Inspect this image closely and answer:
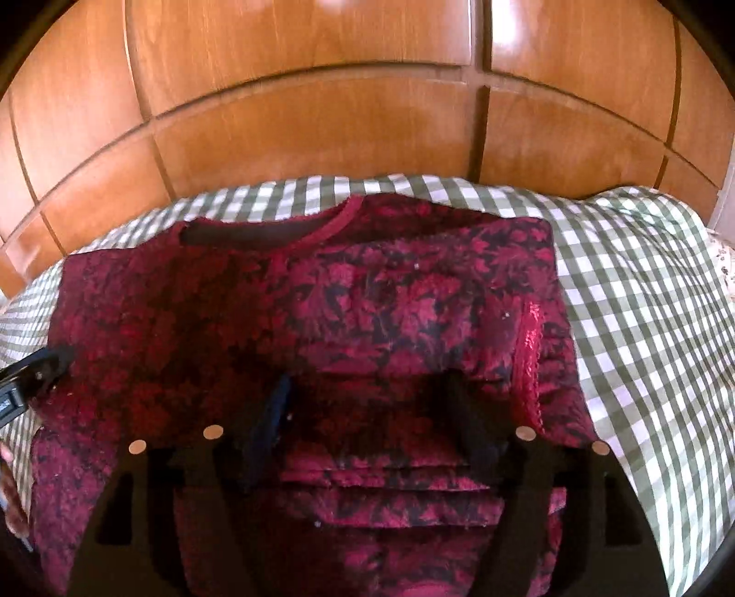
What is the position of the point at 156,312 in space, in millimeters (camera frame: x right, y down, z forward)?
(-127, 4, 137)

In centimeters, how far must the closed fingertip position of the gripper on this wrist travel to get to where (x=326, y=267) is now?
5.9

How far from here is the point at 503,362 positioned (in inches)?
4.26

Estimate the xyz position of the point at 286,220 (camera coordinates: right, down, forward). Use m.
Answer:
(-0.070, -0.075, 0.234)

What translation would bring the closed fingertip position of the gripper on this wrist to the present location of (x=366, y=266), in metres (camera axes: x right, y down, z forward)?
(0.000, -0.056, 0.009)

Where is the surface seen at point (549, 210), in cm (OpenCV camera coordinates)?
(18.1, -9.4, 22.2)

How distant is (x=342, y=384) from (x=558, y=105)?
1.232ft

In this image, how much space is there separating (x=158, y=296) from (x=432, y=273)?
165 millimetres

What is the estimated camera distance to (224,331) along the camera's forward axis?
0.131m

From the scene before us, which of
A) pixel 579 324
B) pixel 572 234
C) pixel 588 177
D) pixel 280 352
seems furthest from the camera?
pixel 588 177

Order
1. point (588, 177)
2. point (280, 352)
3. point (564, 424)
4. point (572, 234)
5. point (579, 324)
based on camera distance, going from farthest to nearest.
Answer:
point (588, 177), point (572, 234), point (579, 324), point (280, 352), point (564, 424)

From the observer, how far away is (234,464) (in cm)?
6.1

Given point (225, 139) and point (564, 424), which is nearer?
point (564, 424)

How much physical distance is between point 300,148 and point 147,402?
0.287 meters

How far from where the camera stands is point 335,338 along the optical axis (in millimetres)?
124

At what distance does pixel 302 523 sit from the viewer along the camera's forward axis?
0.074 m

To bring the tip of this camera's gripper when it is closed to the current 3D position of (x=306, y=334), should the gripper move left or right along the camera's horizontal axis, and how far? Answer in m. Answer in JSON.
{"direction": "left", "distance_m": 0.028}

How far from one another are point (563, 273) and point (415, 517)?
205 mm

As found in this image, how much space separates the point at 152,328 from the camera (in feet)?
0.427

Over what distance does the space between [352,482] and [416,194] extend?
0.790 feet

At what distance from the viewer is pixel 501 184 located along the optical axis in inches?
12.23

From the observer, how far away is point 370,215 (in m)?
0.212

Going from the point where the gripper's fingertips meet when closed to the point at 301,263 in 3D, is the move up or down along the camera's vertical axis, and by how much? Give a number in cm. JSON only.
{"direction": "up", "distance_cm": 5.8}

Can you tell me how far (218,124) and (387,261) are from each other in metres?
0.270

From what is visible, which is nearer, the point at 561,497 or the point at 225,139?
the point at 561,497

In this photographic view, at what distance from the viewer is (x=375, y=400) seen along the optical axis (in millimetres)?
109

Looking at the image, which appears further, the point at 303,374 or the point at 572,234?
the point at 572,234
